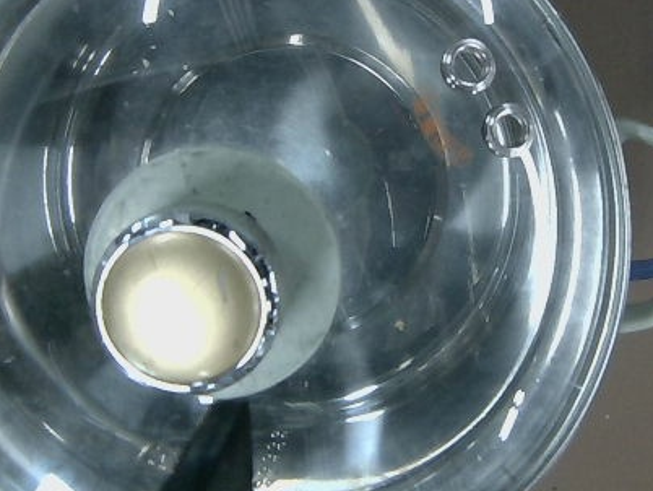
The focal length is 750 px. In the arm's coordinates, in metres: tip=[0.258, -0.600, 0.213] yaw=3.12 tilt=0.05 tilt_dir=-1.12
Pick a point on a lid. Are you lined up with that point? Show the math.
Lid: pixel (254, 132)
Where the gripper would land: (456, 258)
Error right in the picture ≈ -0.084 m
Error up in the picture ≈ 0.055 m
Picture right, in the arm's axes = (cos(yaw), sin(yaw)) = (cos(3.12), sin(3.12)) = (-1.000, 0.022)
Picture up, in the arm's axes = (-sin(yaw), cos(yaw)) = (-0.022, -1.000)
Move = error right × picture right + error up × picture up = -0.084 × (-1.000, 0.022) + 0.055 × (-0.022, -1.000) = (0.083, -0.057) m
New position = tip + move = (0.258, -0.600) + (0.083, -0.057) = (0.341, -0.657) m
Distance to move = √(0.083² + (-0.057)²) = 0.101 m
Lined up (within 0.02 m)? 0.101 ≥ 0.02, so no
